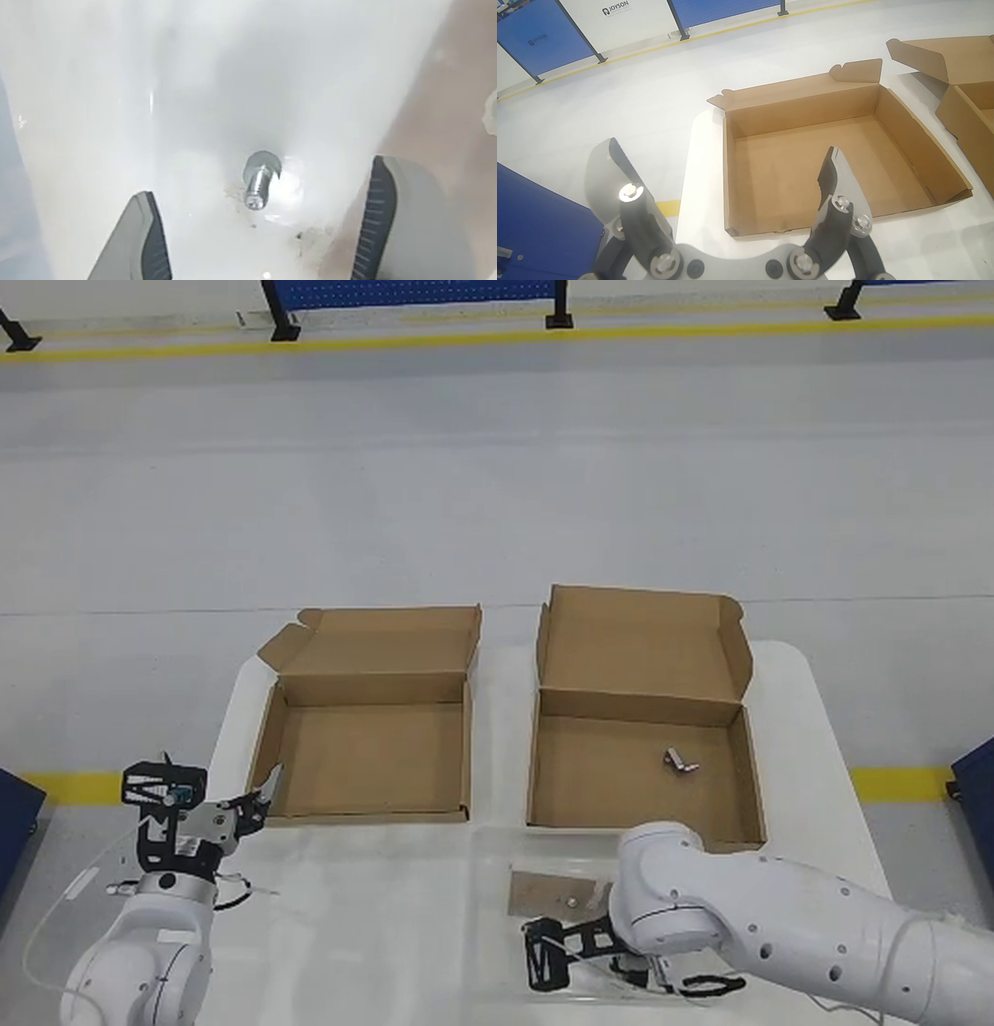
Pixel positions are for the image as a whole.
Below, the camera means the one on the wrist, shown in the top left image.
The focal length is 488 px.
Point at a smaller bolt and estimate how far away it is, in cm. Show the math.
Location: (259, 180)
Edge pixels: (245, 206), (270, 152)
Span in the image = √((270 - 245)² + (206 - 152)²) = 60 px
True span ≈ 2.1 cm
Distance = focal length · true span / span in the image = 488 · 2.1 / 60 = 17.1 cm
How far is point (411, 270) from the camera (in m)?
0.096
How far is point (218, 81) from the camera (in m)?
0.153
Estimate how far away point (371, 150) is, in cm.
16.3
